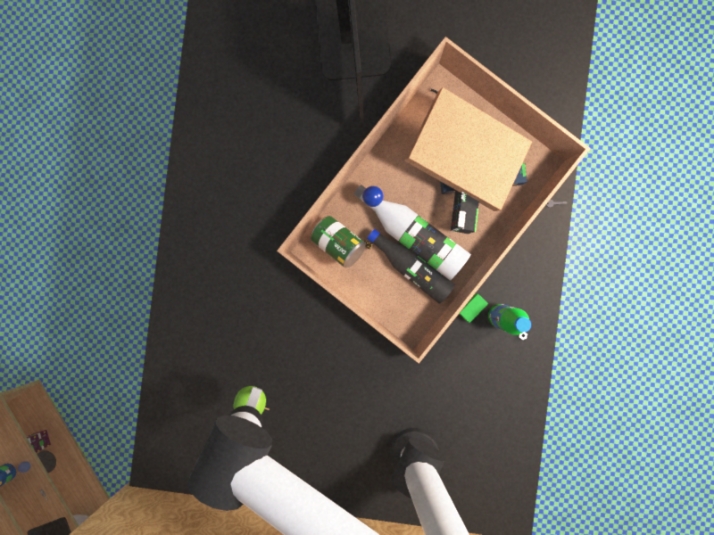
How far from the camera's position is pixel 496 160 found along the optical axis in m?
1.074

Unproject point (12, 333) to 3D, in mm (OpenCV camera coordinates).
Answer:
(-1478, 281, 2077)

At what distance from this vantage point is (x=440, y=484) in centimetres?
95.7

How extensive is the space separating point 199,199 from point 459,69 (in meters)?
0.700

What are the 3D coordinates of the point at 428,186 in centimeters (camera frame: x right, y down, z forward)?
(17.5, -19.7, 118.3)

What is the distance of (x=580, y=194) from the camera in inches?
78.95

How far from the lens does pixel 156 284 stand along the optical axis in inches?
47.48

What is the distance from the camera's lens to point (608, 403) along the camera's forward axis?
6.567 ft

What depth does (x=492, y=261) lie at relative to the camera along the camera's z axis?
1097mm

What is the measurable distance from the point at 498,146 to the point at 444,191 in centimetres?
15.5

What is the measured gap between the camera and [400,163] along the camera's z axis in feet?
3.888

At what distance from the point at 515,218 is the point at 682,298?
1.278 meters

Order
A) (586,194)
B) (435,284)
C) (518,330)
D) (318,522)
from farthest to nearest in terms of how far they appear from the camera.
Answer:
(586,194) → (435,284) → (518,330) → (318,522)

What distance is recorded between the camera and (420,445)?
1.090 m

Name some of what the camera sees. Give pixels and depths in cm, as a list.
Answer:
- box (473, 308): 114.5 cm
- ball (372, 196): 108.2 cm
- can (337, 241): 107.2 cm

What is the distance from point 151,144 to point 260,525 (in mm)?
1606

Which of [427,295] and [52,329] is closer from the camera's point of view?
[427,295]
